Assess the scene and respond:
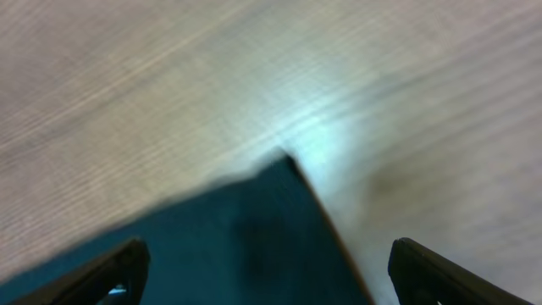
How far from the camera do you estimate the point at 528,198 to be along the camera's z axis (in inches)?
5.55

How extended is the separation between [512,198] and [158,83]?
0.230 m

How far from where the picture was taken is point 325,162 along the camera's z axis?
169mm

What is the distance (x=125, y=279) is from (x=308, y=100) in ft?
0.438

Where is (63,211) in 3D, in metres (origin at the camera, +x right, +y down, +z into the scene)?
(-0.167, 0.049, 0.222)

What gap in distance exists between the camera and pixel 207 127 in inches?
7.49

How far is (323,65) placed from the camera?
0.561ft

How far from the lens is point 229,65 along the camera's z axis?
188 mm

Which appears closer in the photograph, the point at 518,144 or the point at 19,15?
the point at 518,144

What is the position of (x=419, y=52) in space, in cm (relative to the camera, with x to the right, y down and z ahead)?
(8.7, -5.7, 15.7)

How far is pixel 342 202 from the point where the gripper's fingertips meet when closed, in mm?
83

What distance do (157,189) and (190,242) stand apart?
0.045m

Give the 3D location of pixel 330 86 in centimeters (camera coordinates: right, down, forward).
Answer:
(3.8, -4.0, 16.9)

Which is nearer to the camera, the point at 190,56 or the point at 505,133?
the point at 505,133

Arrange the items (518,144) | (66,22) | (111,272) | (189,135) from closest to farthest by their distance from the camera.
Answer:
(111,272) → (518,144) → (189,135) → (66,22)

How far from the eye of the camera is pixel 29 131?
0.234 m

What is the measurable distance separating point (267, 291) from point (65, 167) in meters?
0.188

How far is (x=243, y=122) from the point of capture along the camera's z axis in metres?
0.183

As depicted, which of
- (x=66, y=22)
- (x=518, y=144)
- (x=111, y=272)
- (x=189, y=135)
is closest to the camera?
(x=111, y=272)

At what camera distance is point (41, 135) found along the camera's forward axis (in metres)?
0.230

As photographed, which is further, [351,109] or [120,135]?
[120,135]

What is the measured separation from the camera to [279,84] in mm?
178

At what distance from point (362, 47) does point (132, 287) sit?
0.165 m

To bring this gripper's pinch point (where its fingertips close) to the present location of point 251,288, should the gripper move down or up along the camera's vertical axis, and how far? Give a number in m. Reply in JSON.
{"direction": "down", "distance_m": 0.054}

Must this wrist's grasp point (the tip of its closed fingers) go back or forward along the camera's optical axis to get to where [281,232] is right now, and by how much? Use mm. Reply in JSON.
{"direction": "forward", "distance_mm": 79}

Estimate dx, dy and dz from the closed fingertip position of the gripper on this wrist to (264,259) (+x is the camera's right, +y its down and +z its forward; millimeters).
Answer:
(-2, 35, 81)

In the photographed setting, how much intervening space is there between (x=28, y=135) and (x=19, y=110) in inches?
1.01
